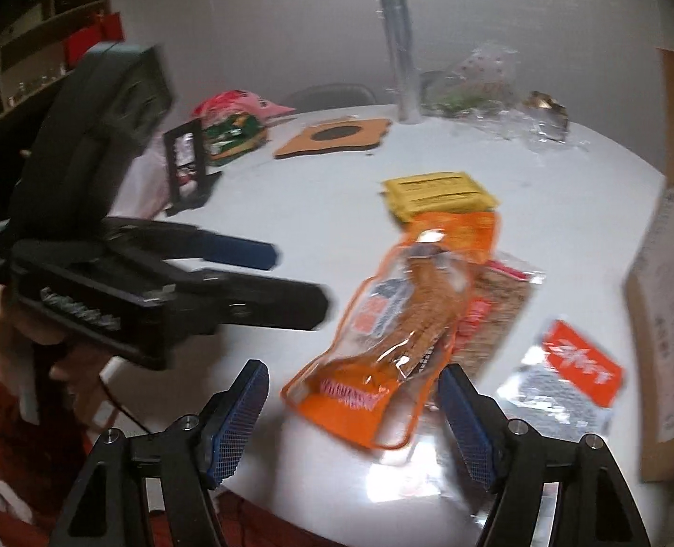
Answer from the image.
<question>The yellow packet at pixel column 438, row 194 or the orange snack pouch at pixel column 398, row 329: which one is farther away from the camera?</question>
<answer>The yellow packet</answer>
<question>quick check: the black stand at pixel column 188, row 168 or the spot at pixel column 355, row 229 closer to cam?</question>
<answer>The spot at pixel column 355, row 229</answer>
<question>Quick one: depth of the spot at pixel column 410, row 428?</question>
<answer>~12.0 centimeters</answer>
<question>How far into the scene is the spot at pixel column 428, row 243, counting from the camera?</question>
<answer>~18.4 centimeters</answer>
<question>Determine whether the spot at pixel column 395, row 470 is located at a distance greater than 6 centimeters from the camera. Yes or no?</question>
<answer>Yes</answer>
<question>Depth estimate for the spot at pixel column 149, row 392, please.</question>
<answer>~16.6 centimeters</answer>
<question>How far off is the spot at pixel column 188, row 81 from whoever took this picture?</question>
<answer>~119.2 centimeters</answer>
